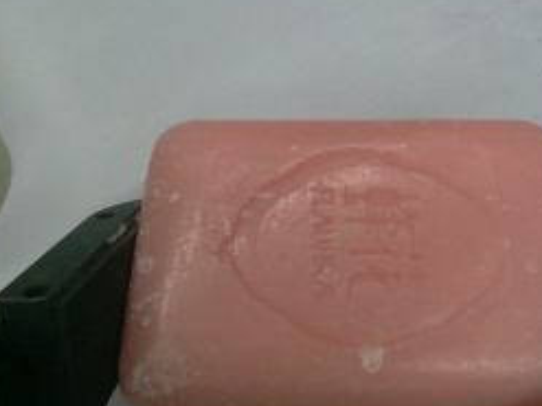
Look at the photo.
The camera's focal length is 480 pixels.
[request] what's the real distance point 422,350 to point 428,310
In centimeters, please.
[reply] 0.6cm
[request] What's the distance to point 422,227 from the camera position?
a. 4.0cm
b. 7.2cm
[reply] b
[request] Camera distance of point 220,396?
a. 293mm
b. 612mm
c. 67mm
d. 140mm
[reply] c
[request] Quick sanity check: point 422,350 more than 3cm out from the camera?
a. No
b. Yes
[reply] b
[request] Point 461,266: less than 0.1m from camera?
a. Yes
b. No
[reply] a
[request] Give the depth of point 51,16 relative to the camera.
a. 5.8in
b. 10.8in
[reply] a
